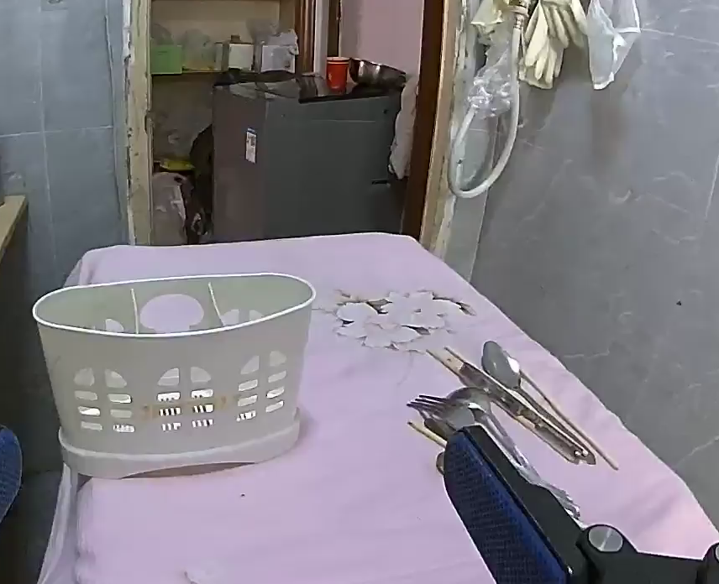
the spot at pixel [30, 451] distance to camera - 103.7 cm
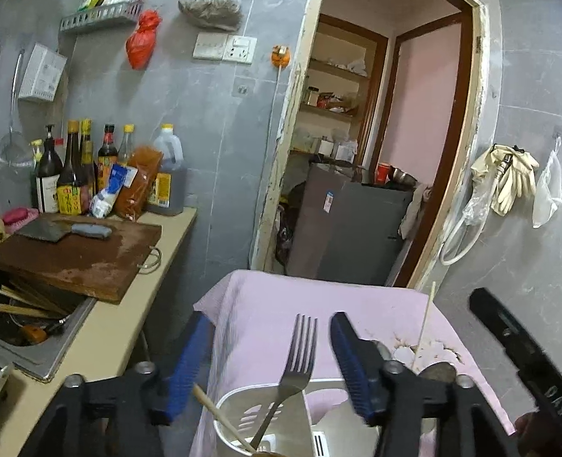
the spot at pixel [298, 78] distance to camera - 67.8 cm
